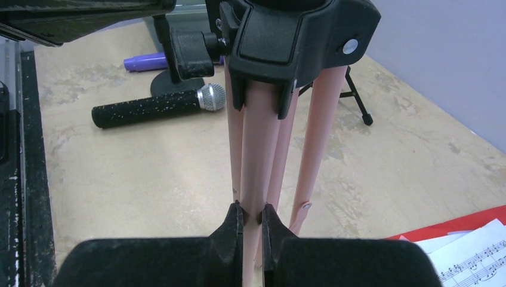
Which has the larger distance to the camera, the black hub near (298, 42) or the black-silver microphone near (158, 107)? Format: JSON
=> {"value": "black-silver microphone"}
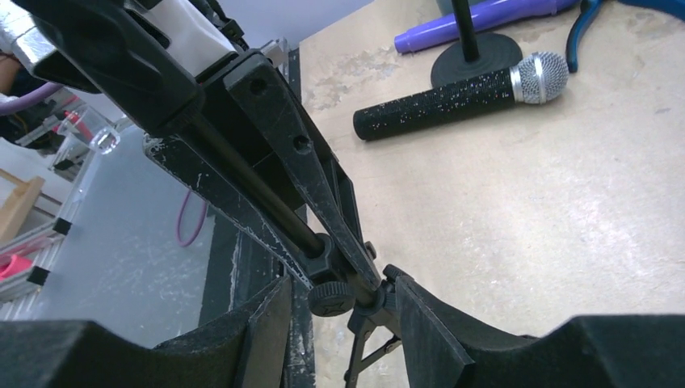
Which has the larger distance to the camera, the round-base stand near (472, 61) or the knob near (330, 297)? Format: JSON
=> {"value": "round-base stand"}
